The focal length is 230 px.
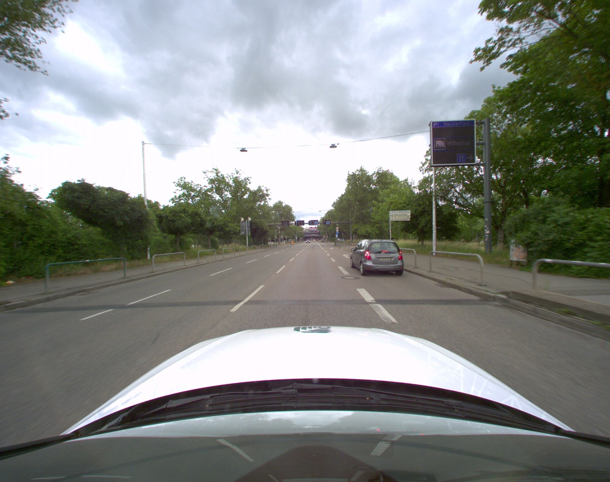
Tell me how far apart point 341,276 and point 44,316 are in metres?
8.56

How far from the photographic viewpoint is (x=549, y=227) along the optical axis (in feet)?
26.5

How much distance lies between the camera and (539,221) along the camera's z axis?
8987 millimetres

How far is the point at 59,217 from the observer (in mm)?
10818

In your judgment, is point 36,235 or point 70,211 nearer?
point 36,235

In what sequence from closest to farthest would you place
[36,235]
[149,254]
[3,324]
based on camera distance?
[3,324], [36,235], [149,254]

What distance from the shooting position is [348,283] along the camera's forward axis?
800 cm

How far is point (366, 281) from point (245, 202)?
3904 centimetres

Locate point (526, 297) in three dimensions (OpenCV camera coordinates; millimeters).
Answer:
(4588, 1208, 4830)

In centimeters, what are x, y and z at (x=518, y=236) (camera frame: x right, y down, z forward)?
(827, -12, 904)

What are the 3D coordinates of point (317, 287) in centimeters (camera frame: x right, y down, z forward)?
(27, 151, 733)

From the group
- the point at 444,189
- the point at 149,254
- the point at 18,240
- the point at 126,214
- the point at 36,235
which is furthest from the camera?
the point at 444,189

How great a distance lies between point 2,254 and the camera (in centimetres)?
929

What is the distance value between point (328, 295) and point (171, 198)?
145 feet

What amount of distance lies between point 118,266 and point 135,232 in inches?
103

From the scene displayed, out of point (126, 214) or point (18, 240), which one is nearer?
point (18, 240)

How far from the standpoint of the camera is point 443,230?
20.8 metres

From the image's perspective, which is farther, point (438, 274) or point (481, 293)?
point (438, 274)

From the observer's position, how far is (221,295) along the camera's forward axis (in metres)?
6.60

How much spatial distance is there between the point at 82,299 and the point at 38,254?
635cm

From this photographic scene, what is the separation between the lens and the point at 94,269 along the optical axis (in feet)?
40.5

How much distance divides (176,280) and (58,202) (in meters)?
10.4

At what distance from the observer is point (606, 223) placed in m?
7.06
